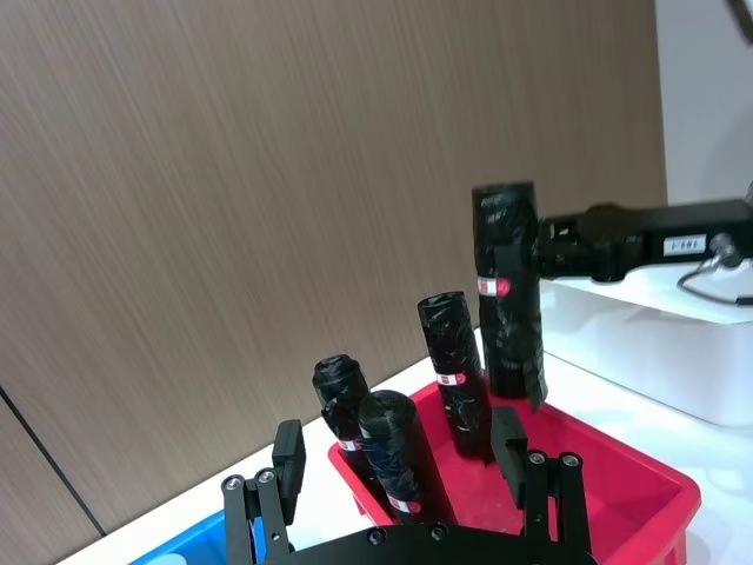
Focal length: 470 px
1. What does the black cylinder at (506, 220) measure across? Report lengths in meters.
roughly 0.038 m
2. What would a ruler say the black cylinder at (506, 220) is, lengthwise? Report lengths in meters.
Around 0.146 m long.
